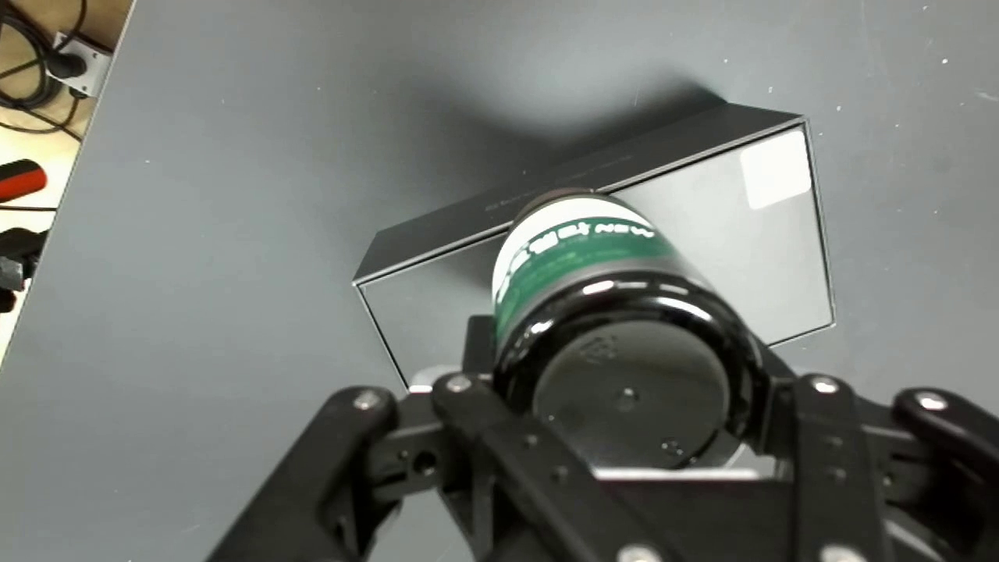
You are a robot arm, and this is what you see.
If the true camera distance of the bottle at pixel 629,353 were mistakenly recorded as the distance of the white sticker at pixel 775,158, would the recorded value for the white sticker at pixel 775,158 be too low or too high? Answer: Too low
In standard image coordinates, where y grows downward, which of the white sticker at pixel 775,158 or the bottle at pixel 629,353 has the smaller y value? Answer: The white sticker
If you pull the white sticker at pixel 775,158 toward the centre of the photo, on which side of it are you, right or left? Answer: Left
If this photo were converted to a disparity image with closer points shown lighter, which would be darker, the bottle at pixel 629,353 or the white sticker at pixel 775,158? Answer: The white sticker
Measured horizontally, which side edge of the photo is a shorter distance from the box at pixel 712,174: left or right? Answer: Right
